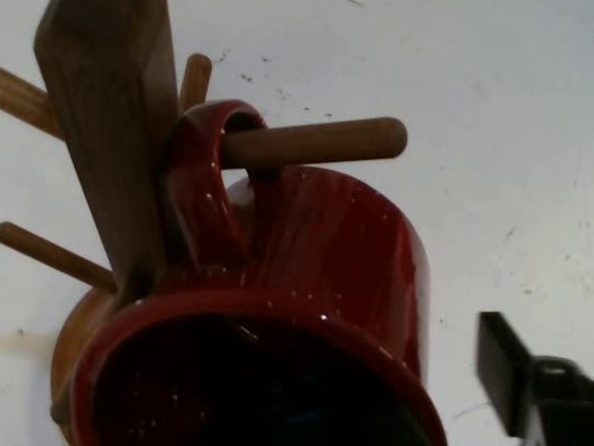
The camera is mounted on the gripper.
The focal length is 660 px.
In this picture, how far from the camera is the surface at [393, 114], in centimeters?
52.2 cm
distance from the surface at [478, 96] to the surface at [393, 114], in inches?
2.9 in
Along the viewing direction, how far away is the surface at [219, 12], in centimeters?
55.0 cm
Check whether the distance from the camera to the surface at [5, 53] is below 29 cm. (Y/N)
N
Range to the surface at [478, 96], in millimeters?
537 mm
